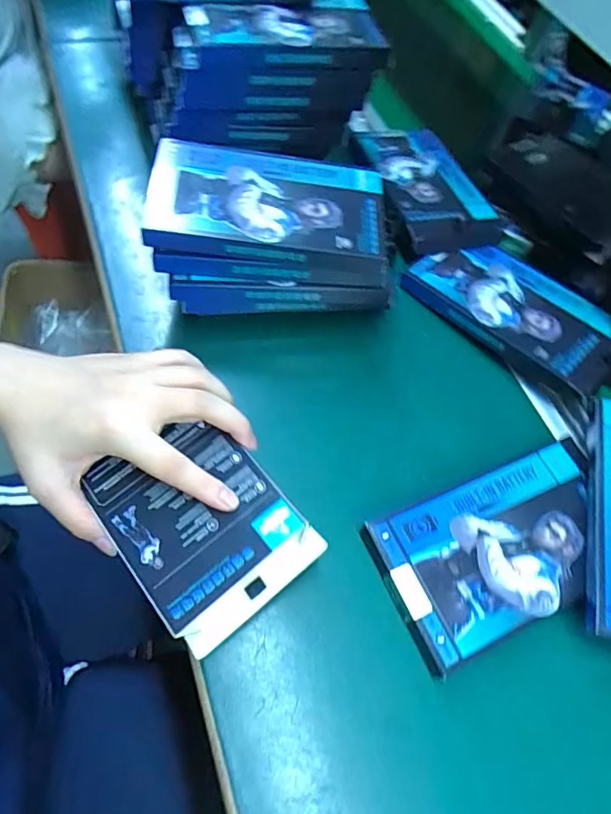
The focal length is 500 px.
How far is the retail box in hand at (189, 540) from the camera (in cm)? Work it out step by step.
Opposite edges: (102, 459), (246, 623)
True span: about 13.1 cm
Span in the image = sqrt((246 - 102)^2 + (623 - 459)^2) = 218 px
Depth = focal length * true span / span in the image = 500 * 13.1 / 218 = 30.0 cm
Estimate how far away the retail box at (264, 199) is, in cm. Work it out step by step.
Opposite edges: (146, 192), (381, 207)
True span: about 17.1 cm
Span in the image = sqrt((381 - 146)^2 + (207 - 192)^2) = 235 px
Depth = focal length * true span / span in the image = 500 * 17.1 / 235 = 36.4 cm
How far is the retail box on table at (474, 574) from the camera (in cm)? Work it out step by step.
Opposite edges: (386, 589), (585, 489)
True span: about 14.4 cm
Span in the image = sqrt((585 - 386)^2 + (589 - 489)^2) = 223 px
Depth = focal length * true span / span in the image = 500 * 14.4 / 223 = 32.3 cm
